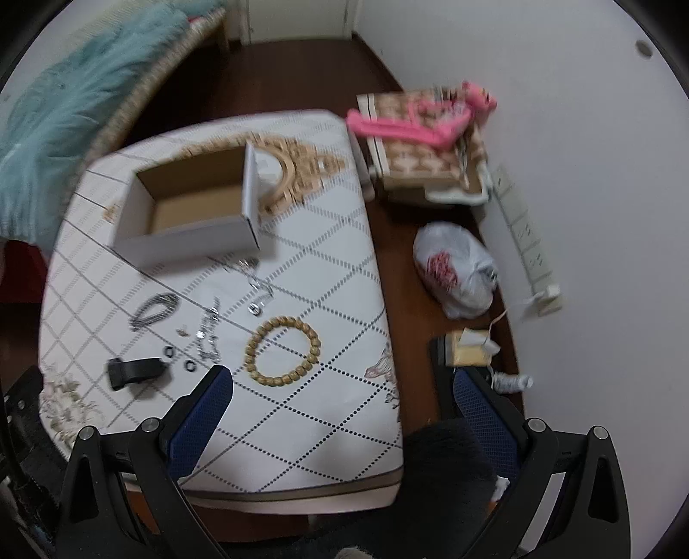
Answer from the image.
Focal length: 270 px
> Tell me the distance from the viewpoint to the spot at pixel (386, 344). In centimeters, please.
Maybe 28.8 cm.
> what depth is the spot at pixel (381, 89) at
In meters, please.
Close to 1.189 m.
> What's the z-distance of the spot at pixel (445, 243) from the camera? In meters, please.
About 0.706 m.
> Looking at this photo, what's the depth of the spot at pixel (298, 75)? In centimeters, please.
Depth: 117.1 cm.
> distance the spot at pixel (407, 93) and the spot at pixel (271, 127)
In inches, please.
~27.4 in
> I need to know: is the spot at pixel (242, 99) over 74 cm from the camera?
yes
